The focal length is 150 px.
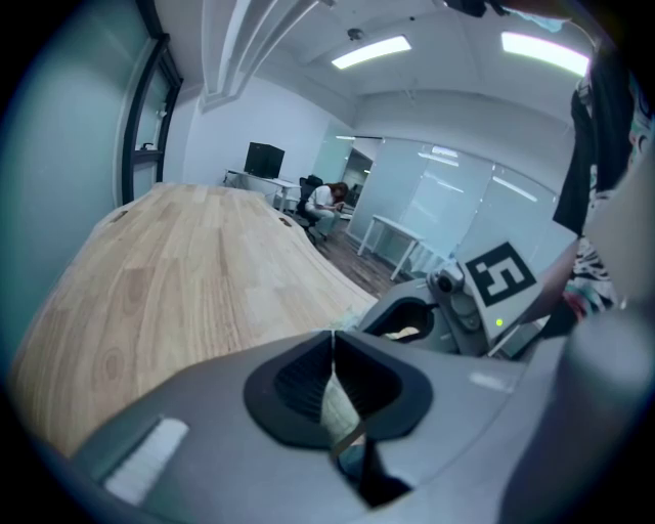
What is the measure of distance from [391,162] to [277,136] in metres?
2.329

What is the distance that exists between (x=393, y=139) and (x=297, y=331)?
3.854m

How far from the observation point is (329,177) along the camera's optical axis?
369.0 cm

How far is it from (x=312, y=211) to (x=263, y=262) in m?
2.138

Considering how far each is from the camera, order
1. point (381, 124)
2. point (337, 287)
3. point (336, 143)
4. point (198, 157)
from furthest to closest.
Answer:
point (336, 143) > point (381, 124) > point (198, 157) > point (337, 287)

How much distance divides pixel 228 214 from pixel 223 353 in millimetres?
574

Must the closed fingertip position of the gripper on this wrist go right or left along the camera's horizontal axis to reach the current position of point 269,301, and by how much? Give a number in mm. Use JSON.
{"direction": "left", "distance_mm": 119}

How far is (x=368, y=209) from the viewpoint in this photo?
333.0cm

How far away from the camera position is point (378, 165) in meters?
3.040

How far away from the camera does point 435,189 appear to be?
2.252m

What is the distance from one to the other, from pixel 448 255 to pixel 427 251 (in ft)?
1.685

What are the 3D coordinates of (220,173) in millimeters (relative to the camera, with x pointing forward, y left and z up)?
(2159, 1866, 1441)

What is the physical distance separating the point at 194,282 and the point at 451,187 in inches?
124.62

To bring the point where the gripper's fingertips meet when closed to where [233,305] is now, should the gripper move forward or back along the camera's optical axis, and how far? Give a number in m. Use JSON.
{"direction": "forward", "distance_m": 0.125}

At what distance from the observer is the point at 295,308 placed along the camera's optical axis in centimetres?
28.2

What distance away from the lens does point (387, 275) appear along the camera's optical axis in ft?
8.041

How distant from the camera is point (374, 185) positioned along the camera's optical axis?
124.96 inches

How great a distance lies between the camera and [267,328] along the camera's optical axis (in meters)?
0.225

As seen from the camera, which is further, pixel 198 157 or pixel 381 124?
pixel 381 124

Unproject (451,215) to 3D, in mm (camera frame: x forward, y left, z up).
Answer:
(2106, -2026, 681)

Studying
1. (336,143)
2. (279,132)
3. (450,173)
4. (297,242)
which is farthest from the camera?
(336,143)

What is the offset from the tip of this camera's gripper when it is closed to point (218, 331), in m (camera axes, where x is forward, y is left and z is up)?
(0.076, 0.170, -0.056)

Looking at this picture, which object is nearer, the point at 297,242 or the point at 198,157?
the point at 297,242

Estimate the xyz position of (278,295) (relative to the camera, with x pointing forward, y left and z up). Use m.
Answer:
(0.297, 0.100, -0.077)

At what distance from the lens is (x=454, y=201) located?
2.040 metres

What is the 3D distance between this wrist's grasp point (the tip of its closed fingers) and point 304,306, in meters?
0.199

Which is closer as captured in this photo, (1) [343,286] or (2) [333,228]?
(1) [343,286]
